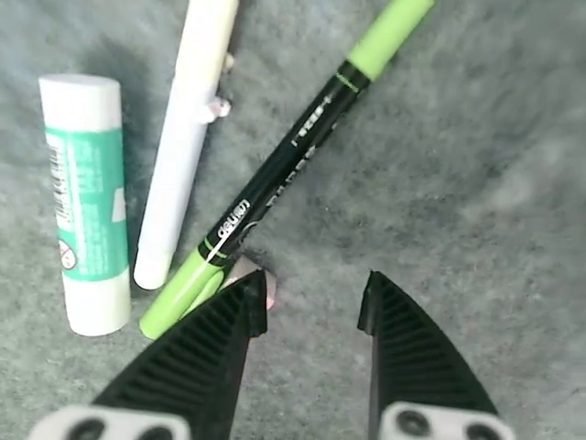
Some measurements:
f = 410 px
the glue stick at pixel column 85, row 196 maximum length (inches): 3
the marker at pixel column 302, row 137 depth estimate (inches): 5
